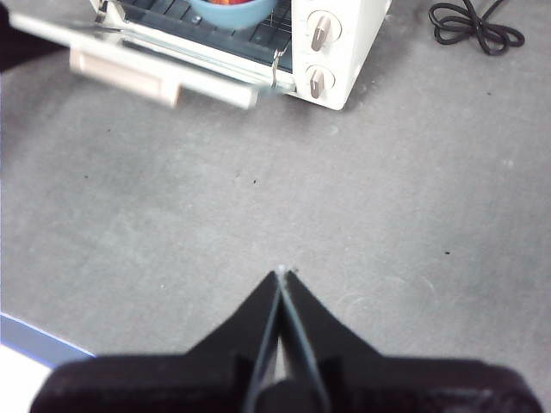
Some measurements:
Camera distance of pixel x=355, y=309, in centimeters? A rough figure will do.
roughly 44cm
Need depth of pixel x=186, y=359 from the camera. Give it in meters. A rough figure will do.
roughly 0.06m
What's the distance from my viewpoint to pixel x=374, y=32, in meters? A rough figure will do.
roughly 0.52m
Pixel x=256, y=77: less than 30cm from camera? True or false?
false
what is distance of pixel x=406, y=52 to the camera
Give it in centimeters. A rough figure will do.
roughly 57cm
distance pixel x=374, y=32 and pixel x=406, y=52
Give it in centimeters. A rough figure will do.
roughly 8cm
